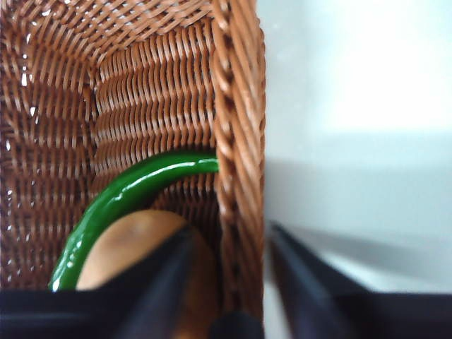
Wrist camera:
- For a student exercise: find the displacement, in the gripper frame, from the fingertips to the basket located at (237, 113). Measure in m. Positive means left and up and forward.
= [-0.002, 0.050, -0.004]
